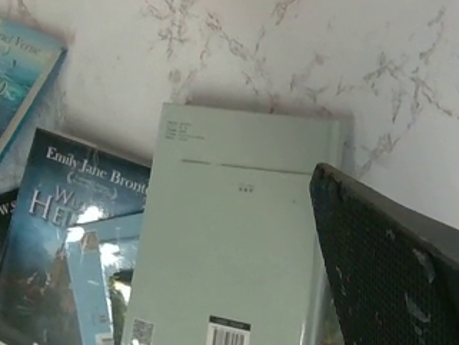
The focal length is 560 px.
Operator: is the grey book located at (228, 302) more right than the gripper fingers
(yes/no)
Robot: yes
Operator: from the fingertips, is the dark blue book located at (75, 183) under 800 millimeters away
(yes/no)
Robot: yes
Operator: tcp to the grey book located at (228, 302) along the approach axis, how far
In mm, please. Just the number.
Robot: 75
